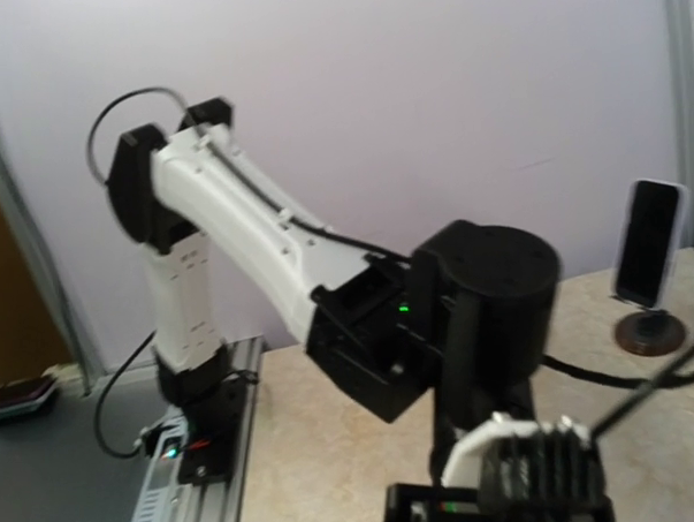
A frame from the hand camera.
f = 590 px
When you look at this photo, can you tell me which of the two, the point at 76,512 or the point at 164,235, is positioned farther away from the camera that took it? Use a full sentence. Between the point at 76,512 and the point at 164,235, the greater distance from the camera belongs to the point at 76,512.
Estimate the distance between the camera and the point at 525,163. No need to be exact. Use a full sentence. The estimated depth of the point at 525,163 from the camera is 84 cm.
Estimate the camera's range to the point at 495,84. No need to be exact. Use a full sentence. The image puts the point at 495,84 at a depth of 80 cm.
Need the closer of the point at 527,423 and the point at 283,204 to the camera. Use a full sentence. Between the point at 283,204 and the point at 527,423, the nearer to the camera turns out to be the point at 527,423.
